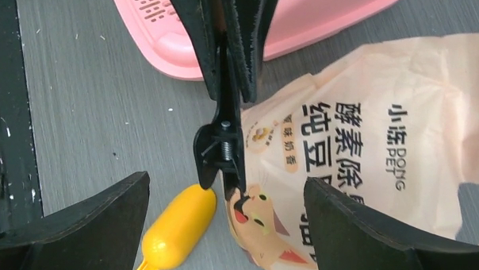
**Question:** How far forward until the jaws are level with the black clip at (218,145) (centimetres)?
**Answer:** 1.5 centimeters

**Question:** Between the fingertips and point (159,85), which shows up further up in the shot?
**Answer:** point (159,85)

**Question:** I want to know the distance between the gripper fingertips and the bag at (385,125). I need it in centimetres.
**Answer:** 16.8 centimeters

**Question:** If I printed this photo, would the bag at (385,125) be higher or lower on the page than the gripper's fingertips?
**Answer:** higher

